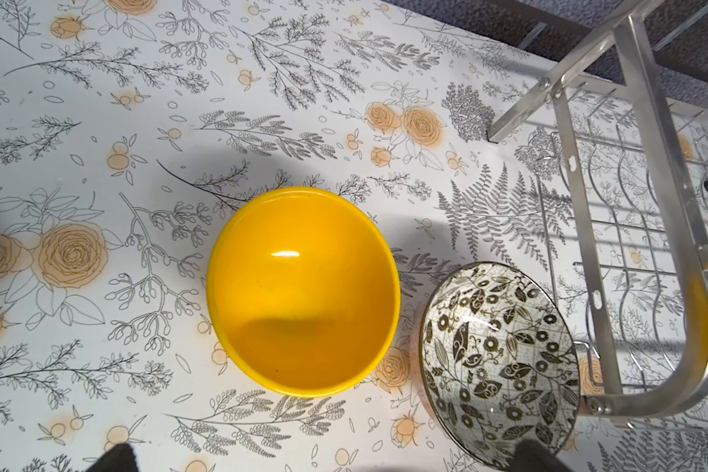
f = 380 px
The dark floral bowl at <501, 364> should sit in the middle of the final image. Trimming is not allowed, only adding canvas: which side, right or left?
Right
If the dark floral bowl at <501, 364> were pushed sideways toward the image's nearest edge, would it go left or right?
Right
